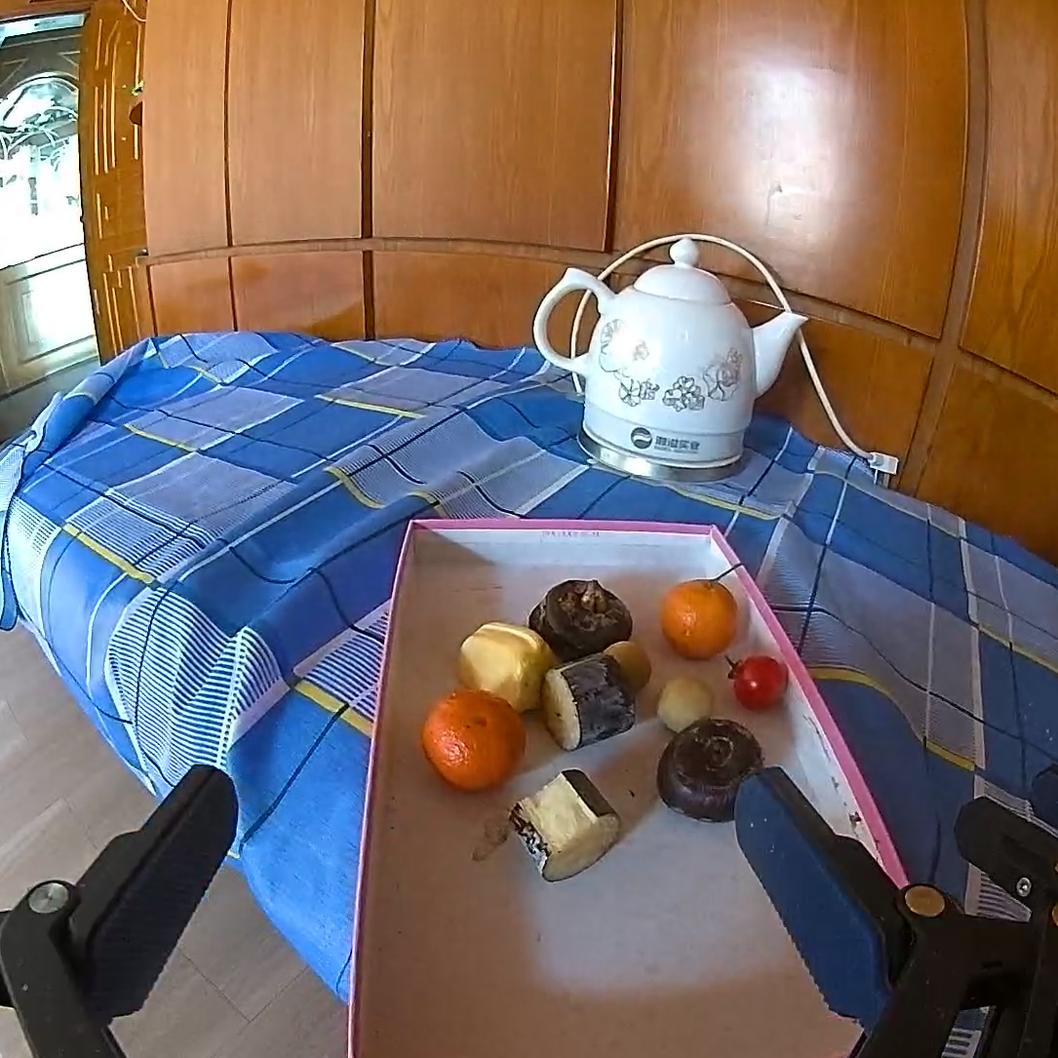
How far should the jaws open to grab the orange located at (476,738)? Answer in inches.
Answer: 1.5
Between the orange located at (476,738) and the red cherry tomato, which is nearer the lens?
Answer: orange
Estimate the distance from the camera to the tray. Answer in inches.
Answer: 6.4
